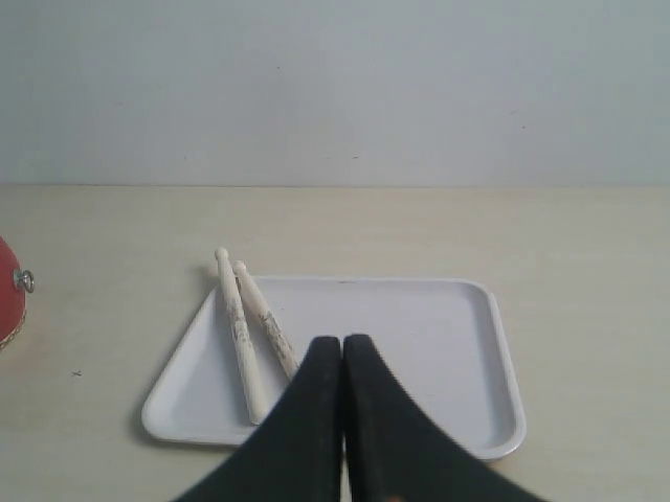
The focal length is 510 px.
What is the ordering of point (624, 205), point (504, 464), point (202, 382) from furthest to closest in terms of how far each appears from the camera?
point (624, 205)
point (202, 382)
point (504, 464)

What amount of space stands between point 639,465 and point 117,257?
52.5cm

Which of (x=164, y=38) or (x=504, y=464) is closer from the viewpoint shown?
(x=504, y=464)

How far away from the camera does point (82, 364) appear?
42.9 centimetres

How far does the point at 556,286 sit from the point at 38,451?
0.440 metres

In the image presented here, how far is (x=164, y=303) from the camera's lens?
501mm

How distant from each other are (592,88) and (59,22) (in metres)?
0.669

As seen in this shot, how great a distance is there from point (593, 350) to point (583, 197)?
0.993 ft

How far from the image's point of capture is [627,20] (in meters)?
0.552

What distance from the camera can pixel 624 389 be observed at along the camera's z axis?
370 mm

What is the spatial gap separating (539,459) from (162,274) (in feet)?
1.301

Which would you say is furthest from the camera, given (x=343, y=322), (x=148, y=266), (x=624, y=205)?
(x=624, y=205)

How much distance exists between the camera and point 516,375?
387 mm

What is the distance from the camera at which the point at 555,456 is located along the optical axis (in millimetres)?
325

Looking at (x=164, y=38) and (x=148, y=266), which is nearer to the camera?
(x=148, y=266)

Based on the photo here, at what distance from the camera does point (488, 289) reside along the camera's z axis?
1.594 feet

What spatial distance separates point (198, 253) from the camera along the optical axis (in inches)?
23.10

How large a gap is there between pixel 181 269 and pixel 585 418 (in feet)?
1.319

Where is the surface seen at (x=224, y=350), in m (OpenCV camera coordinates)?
(-0.090, 0.100, 0.429)

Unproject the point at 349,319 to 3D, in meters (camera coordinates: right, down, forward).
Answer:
(0.014, 0.078, 0.454)

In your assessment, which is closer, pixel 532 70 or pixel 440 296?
pixel 440 296

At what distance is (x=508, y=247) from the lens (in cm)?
55.2

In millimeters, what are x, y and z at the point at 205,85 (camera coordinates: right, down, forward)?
(-168, -193, 686)
